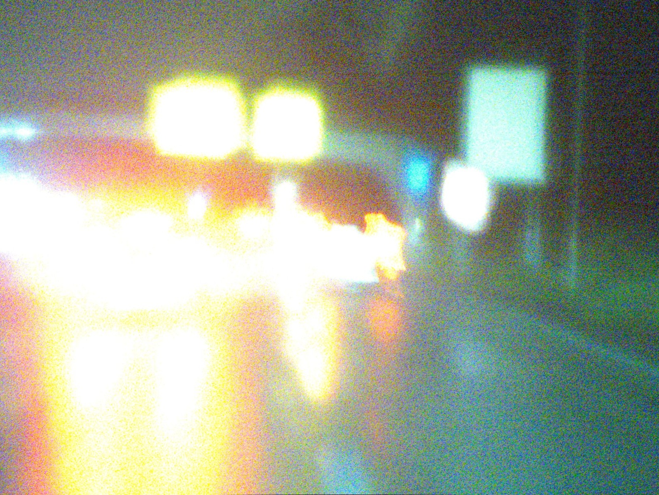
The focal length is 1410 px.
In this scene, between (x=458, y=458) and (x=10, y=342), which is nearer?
(x=458, y=458)

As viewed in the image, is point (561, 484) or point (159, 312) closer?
point (561, 484)

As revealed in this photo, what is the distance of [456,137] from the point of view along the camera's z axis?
37325 millimetres

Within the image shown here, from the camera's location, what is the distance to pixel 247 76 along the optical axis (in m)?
78.4

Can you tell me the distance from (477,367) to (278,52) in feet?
148

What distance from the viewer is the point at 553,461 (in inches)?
356

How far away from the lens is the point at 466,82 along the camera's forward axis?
37294 mm

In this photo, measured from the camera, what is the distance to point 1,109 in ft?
242

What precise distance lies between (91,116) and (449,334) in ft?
141

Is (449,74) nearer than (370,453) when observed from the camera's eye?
No

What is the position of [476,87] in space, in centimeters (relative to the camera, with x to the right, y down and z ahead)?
(385, -417, 3695)

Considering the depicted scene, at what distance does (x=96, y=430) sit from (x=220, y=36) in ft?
226

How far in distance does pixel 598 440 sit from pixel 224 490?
3.12m

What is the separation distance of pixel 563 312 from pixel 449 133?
50.4ft

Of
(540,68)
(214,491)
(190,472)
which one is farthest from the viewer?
(540,68)

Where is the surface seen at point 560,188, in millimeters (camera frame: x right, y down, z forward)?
(6035, -1533, 36879)

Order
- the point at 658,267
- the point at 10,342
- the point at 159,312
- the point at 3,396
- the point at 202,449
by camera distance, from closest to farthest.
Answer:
the point at 202,449 → the point at 3,396 → the point at 10,342 → the point at 159,312 → the point at 658,267

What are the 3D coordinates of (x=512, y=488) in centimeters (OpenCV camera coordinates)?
(108, 140, 829)

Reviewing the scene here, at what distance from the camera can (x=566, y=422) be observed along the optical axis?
1079cm

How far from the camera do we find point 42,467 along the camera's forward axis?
8837 millimetres

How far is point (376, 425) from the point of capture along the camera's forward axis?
417 inches

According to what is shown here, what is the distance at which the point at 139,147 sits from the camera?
254 feet

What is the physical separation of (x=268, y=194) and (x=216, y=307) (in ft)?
194
